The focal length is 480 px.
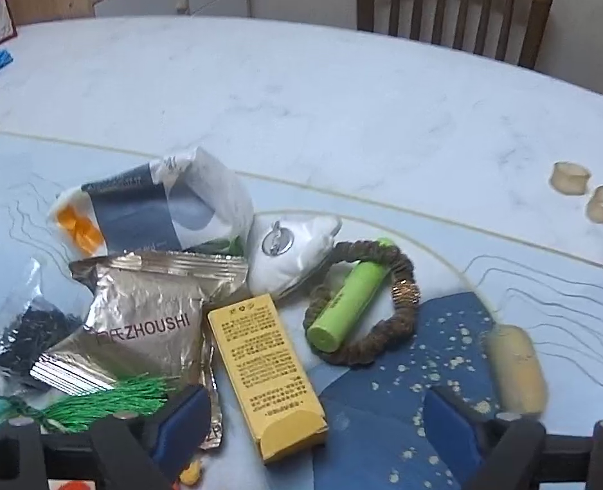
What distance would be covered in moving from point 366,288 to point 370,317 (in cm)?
1.8

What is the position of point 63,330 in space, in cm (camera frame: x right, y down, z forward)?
(-12.9, 4.4, 23.4)

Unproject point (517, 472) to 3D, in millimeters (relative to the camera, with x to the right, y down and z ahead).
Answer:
(36, 37, 68)

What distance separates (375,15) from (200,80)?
78.2cm

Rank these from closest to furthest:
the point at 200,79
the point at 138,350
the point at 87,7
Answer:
the point at 138,350, the point at 200,79, the point at 87,7

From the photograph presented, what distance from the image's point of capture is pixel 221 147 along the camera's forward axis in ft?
1.241

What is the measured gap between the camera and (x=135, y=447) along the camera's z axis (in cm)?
7.7

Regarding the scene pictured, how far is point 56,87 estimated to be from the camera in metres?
0.498

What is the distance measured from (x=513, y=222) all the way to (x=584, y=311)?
82mm

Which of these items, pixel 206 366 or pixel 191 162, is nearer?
pixel 206 366

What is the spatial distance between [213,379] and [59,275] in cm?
14.3

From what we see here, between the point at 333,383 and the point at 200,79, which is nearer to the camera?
the point at 333,383

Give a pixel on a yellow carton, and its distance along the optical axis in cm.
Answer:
[265,371], 20.2 cm

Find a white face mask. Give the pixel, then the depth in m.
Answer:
[291, 249], 0.254 m

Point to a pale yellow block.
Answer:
(516, 371)

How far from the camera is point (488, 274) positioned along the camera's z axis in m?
0.278

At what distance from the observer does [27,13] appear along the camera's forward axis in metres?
0.717

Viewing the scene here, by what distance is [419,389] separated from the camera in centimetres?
22.6

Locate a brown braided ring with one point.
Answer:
(397, 319)

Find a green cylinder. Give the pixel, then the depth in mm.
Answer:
[346,310], 233 mm

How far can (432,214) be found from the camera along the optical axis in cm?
31.6

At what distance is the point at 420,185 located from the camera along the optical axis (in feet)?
1.108
